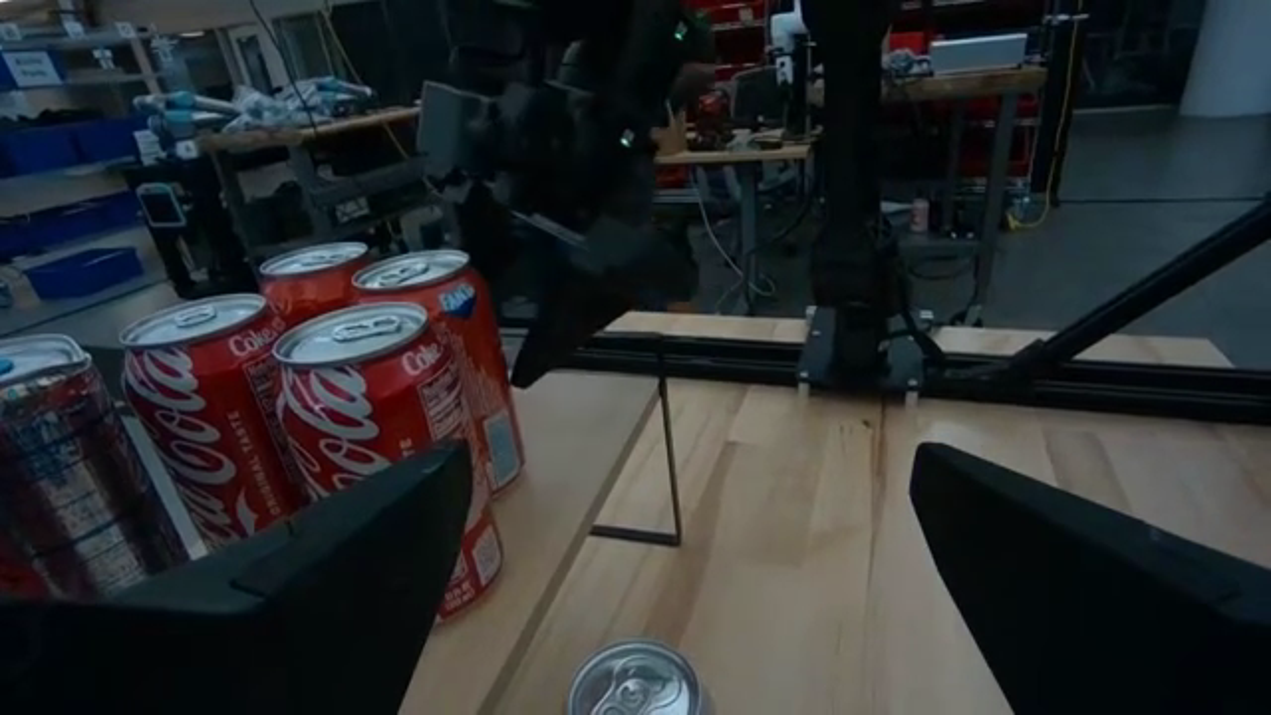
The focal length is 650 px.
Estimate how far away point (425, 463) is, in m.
0.094
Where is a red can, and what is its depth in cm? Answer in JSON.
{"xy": [429, 279], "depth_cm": 29.3}
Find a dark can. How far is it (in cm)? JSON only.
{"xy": [86, 525], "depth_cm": 22.0}
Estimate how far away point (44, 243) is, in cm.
381.6
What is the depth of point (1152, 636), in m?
0.063
